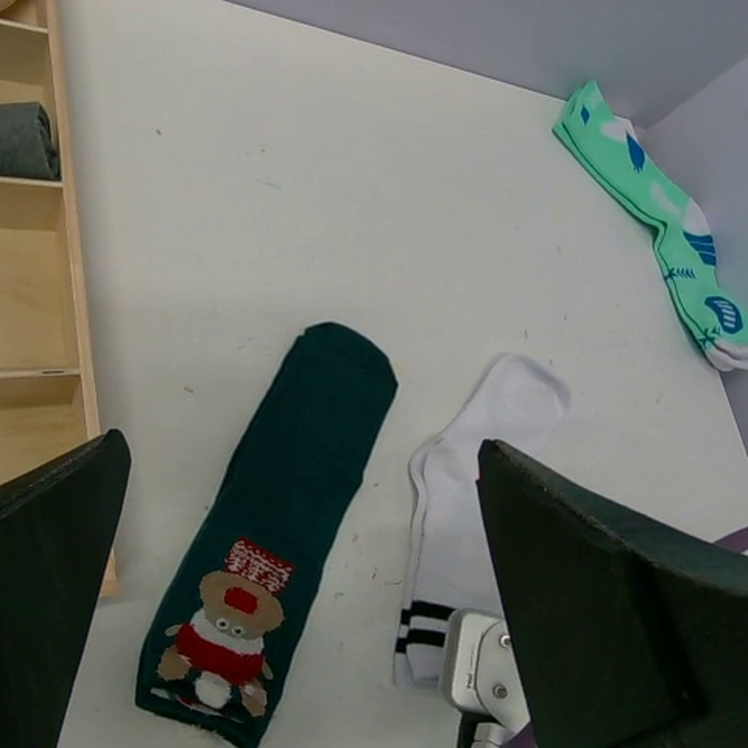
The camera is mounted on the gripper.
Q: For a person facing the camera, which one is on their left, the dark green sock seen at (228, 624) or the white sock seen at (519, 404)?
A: The white sock.
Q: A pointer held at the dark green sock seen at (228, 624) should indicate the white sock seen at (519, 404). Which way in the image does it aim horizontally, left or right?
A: Right.
